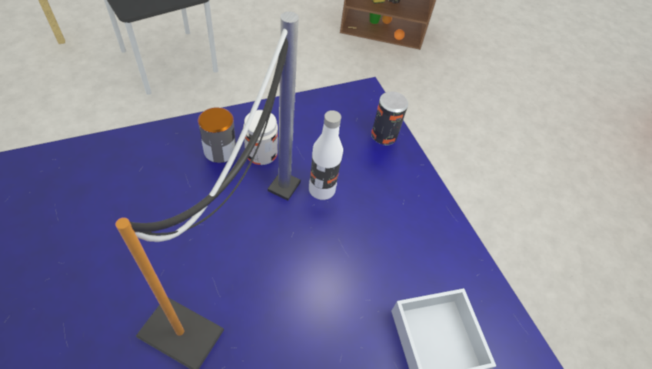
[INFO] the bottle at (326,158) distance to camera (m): 0.887
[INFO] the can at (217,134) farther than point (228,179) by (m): 0.252
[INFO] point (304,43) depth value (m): 2.740
